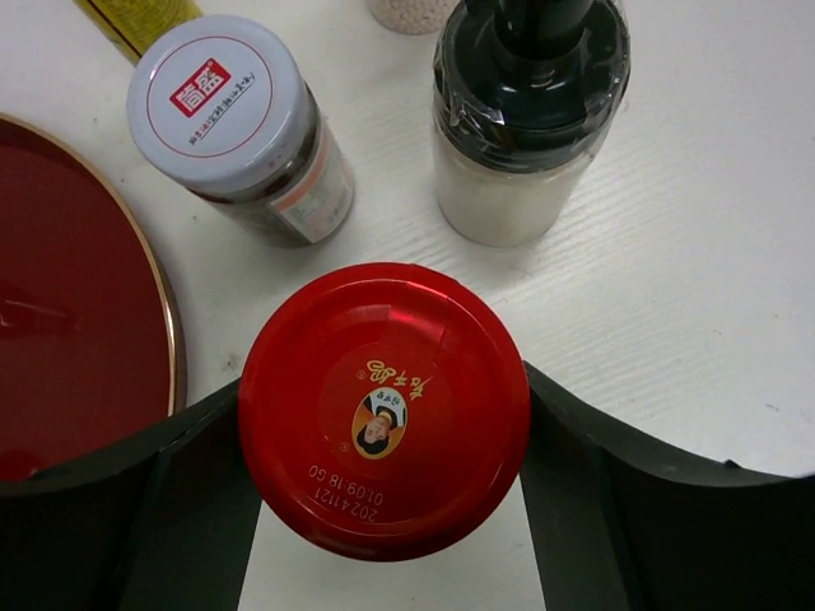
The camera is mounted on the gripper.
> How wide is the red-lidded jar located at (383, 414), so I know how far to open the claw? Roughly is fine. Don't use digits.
six centimetres
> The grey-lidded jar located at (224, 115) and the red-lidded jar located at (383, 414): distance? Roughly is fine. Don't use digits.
twelve centimetres
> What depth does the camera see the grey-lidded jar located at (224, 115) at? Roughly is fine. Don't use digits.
seventeen centimetres
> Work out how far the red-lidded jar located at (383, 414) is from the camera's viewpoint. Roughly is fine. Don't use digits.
eleven centimetres
